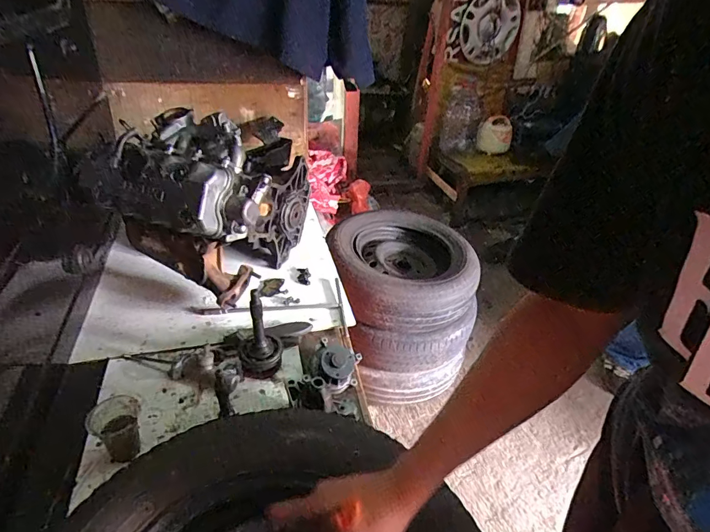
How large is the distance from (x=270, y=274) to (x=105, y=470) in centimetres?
52.5

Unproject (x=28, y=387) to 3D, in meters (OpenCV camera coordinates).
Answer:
(-0.549, 0.205, 0.716)

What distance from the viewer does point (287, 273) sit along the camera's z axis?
3.487 feet

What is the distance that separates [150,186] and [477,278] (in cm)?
97.1

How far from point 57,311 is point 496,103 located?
2442 mm

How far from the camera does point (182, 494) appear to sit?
1.636 feet

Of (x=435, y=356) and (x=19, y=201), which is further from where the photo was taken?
(x=435, y=356)

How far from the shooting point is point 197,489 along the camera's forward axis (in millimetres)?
506

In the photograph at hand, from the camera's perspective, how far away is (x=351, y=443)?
1.860 ft

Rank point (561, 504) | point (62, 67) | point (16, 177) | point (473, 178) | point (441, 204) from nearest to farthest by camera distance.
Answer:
point (16, 177) < point (62, 67) < point (561, 504) < point (473, 178) < point (441, 204)

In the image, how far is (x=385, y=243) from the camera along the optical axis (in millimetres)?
1542

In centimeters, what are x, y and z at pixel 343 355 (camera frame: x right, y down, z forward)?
(-2.2, 16.4, 78.1)

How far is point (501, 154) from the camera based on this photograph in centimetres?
258.7

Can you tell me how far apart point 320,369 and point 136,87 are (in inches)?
34.31

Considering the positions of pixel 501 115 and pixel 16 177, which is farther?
pixel 501 115

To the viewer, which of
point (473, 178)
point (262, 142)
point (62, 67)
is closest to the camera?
point (62, 67)

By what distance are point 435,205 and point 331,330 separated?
197.8cm

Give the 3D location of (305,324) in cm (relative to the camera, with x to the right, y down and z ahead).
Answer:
(-10.8, 12.7, 92.1)

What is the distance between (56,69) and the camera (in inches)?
35.74

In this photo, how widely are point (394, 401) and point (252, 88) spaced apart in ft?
3.572

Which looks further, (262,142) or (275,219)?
(262,142)

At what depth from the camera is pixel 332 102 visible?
2542 millimetres

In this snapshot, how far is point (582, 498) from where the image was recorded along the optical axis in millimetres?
566
